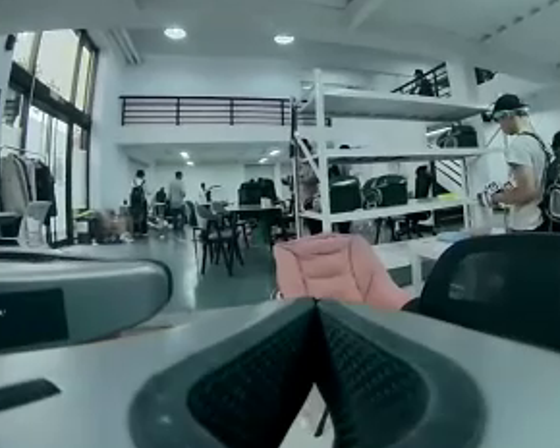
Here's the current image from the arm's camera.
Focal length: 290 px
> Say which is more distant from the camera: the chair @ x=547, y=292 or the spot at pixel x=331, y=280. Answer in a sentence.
In this photo, of the chair @ x=547, y=292 and the spot at pixel x=331, y=280, the more distant one is the spot at pixel x=331, y=280.
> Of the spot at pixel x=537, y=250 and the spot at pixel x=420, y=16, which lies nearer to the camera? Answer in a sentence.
Of the spot at pixel x=537, y=250 and the spot at pixel x=420, y=16, the shallower in depth is the spot at pixel x=537, y=250.
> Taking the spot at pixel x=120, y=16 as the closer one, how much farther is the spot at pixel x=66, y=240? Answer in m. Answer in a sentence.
Depth-wise, the spot at pixel x=66, y=240 exceeds the spot at pixel x=120, y=16 by 3.34 m.
